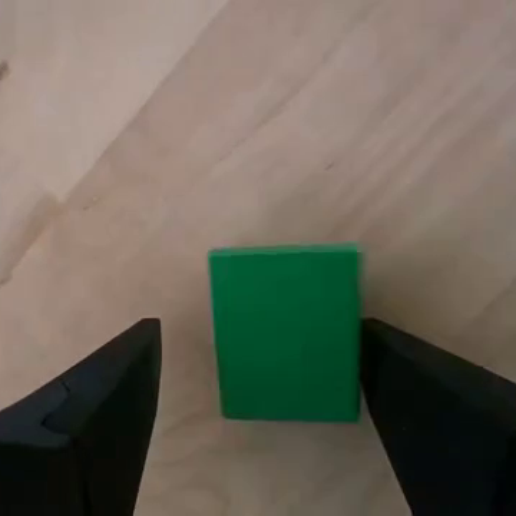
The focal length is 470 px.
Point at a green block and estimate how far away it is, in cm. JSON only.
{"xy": [285, 298], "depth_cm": 9.5}
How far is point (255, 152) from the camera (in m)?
0.114
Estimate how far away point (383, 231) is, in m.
0.110
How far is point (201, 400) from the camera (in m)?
0.122
